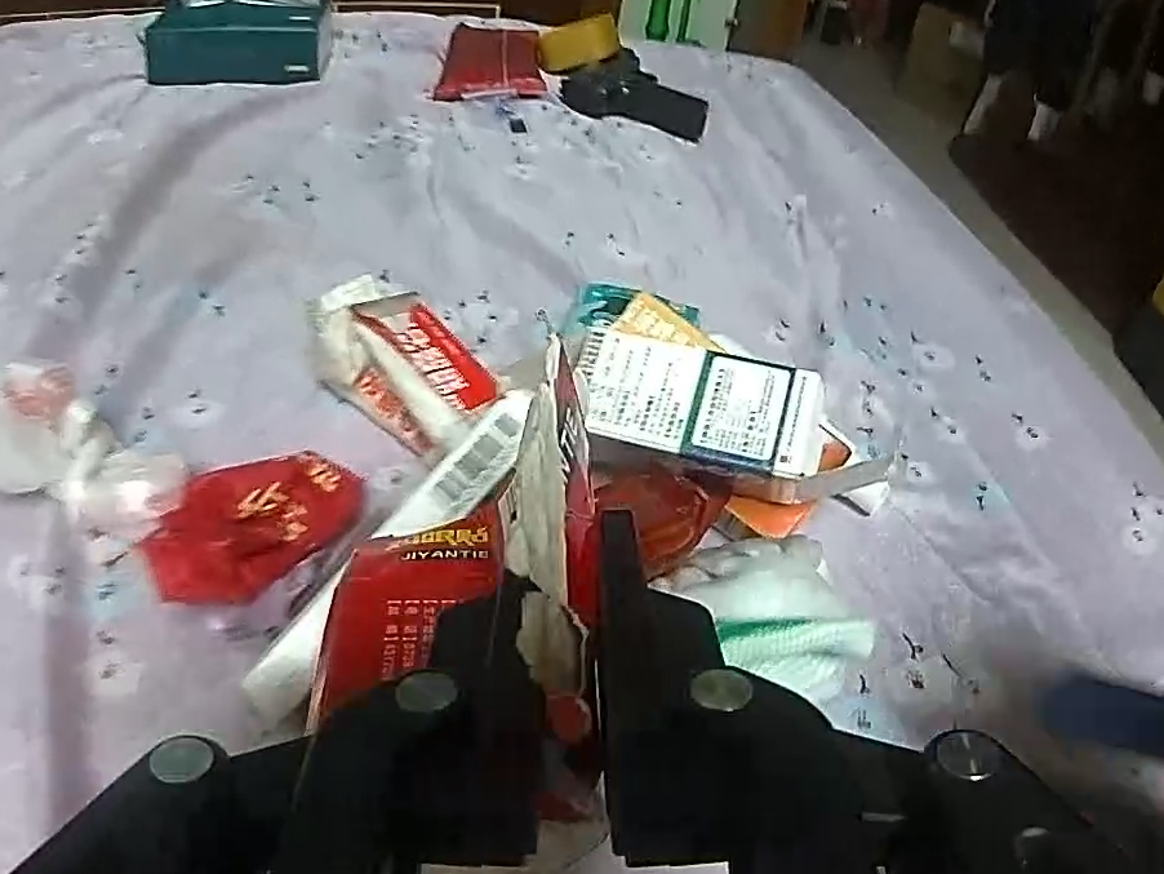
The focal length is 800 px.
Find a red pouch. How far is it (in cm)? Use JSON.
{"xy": [488, 61], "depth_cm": 62.7}
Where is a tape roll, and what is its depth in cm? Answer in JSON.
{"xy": [581, 43], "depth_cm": 64.0}
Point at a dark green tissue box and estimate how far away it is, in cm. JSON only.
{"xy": [238, 38], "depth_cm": 54.0}
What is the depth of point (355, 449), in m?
0.290
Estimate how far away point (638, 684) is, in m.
0.081
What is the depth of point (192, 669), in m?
0.204
